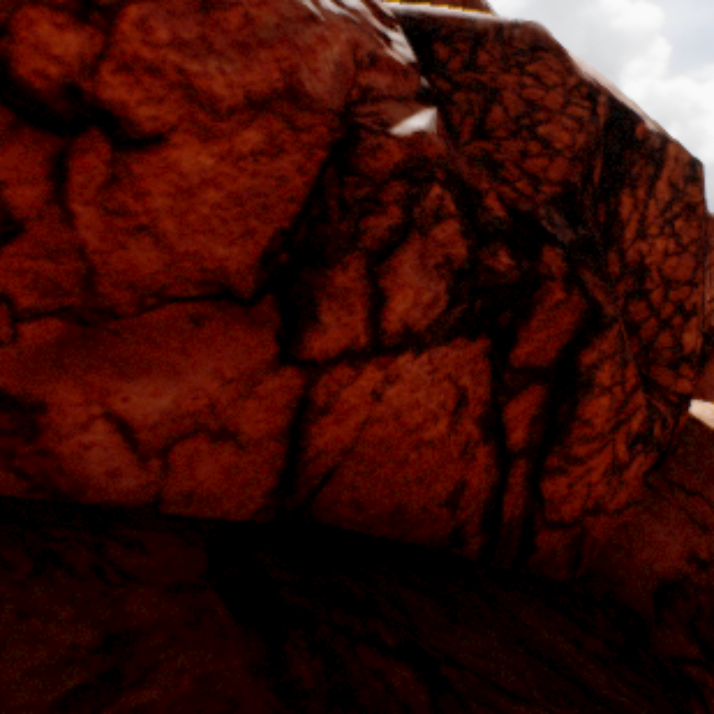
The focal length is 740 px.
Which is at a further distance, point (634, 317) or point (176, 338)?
point (634, 317)

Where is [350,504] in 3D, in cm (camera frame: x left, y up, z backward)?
(3, -162, -908)

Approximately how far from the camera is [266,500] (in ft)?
27.3

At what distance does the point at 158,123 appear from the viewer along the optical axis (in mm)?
7395

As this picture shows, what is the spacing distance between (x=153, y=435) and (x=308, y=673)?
2.63 metres

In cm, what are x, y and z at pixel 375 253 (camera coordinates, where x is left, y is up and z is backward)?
(-23, 125, -855)

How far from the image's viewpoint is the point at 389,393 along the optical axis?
28.7 feet

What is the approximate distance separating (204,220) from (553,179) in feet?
16.6

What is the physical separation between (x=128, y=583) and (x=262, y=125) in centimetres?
448

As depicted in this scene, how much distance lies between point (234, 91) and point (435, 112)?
2.90 meters

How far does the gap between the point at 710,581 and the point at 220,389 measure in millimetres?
9363

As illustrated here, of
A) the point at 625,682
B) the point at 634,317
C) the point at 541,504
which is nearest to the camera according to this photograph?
the point at 625,682

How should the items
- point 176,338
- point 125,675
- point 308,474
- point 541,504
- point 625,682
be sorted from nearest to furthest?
1. point 125,675
2. point 176,338
3. point 308,474
4. point 625,682
5. point 541,504

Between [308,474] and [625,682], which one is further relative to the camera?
[625,682]

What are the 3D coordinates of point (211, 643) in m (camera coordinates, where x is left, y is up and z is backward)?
(1.06, -2.09, -6.25)

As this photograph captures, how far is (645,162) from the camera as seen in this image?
12.1m

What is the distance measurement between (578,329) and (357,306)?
3.33 metres

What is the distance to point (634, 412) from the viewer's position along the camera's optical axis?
11.4 metres

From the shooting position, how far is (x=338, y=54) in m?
8.53

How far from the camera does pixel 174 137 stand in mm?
7483

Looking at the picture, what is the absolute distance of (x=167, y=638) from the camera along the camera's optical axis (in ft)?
20.3

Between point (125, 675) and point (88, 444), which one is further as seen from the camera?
point (88, 444)

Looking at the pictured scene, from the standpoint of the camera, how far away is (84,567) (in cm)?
665
